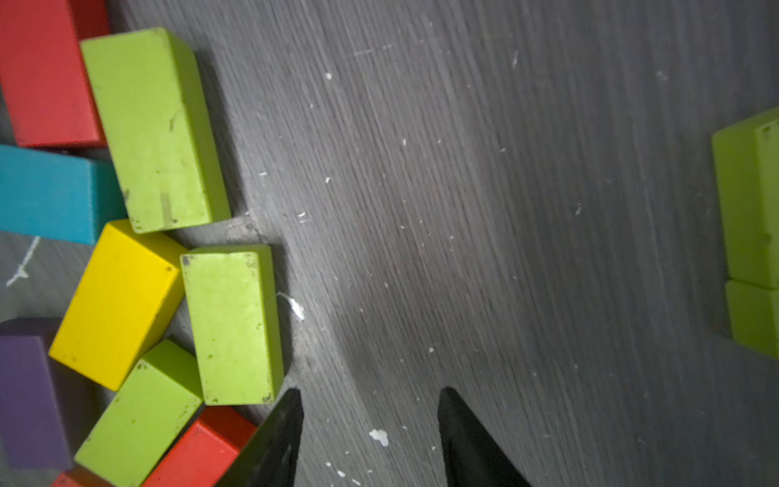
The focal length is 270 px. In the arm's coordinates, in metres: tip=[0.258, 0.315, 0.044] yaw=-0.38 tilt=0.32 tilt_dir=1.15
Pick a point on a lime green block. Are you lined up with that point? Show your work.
Lime green block: pixel (142, 66)
Where the gripper would land: (377, 358)
Error right in the picture ≈ -0.077 m
Error up in the picture ≈ 0.104 m
Picture right, in the arm's axes = (cos(yaw), sin(yaw)) = (cos(-0.38), sin(-0.38)) = (0.929, -0.371)
Picture up, in the arm's axes = (-sin(yaw), cos(yaw)) = (0.371, 0.929)
Move = error right × picture right + error up × picture up = -0.077 × (0.929, -0.371) + 0.104 × (0.371, 0.929) = (-0.033, 0.125) m
Target = tip + move = (0.258, 0.315) + (-0.033, 0.125) = (0.225, 0.440) m
Distance to move = √((-0.033)² + 0.125²) = 0.129 m
Lined up (within 0.02 m)? 0.129 ≥ 0.02, so no
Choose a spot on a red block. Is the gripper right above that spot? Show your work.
Red block: pixel (63, 124)
Where the gripper would land: (377, 358)
Error right in the picture ≈ -0.107 m
Error up in the picture ≈ 0.088 m
Picture right, in the arm's axes = (cos(yaw), sin(yaw)) = (cos(-0.38), sin(-0.38)) = (0.929, -0.371)
Picture up, in the arm's axes = (-sin(yaw), cos(yaw)) = (0.371, 0.929)
Move = error right × picture right + error up × picture up = -0.107 × (0.929, -0.371) + 0.088 × (0.371, 0.929) = (-0.067, 0.121) m
Target = tip + move = (0.258, 0.315) + (-0.067, 0.121) = (0.191, 0.436) m
Distance to move = √((-0.067)² + 0.121²) = 0.138 m
Lined up (within 0.02 m)? 0.138 ≥ 0.02, so no
